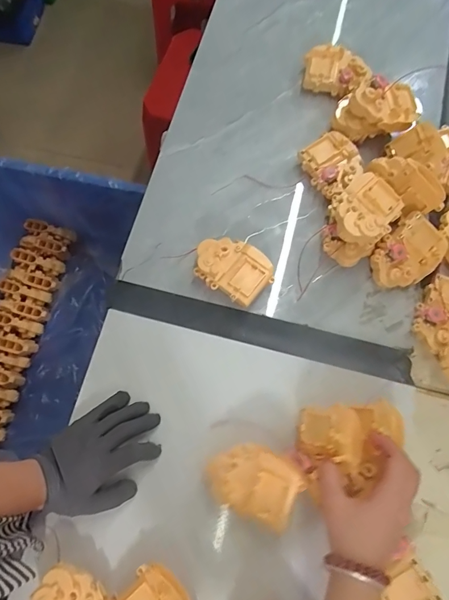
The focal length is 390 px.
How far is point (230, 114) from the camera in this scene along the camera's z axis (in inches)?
23.59

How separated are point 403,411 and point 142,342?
0.333 meters

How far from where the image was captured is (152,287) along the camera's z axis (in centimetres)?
52.6

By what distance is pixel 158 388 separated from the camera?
479 mm

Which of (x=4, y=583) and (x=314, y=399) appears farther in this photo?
(x=314, y=399)

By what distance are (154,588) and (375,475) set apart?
25.5cm

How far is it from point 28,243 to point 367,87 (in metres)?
0.675

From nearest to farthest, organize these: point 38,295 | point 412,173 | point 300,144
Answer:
point 412,173 < point 300,144 < point 38,295

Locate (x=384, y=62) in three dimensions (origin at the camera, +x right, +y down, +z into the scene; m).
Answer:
(0.272, -0.403, 0.655)

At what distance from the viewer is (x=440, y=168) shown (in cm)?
51.1

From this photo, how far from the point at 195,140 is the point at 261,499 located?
493mm

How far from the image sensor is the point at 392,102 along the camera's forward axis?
533 mm

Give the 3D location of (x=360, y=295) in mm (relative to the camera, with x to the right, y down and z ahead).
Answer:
(181, -6, 512)

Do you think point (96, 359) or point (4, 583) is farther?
point (96, 359)

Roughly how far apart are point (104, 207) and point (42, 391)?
1.249 ft

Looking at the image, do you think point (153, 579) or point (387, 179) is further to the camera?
point (387, 179)

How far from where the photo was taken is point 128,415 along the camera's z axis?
46.0 centimetres

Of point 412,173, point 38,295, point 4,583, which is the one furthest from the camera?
point 38,295

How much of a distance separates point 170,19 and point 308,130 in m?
1.035

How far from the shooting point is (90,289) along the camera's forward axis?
2.663 ft

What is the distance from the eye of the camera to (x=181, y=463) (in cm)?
46.2

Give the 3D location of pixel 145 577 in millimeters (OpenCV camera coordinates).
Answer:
(-82, 288, 401)

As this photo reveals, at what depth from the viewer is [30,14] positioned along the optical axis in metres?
1.568
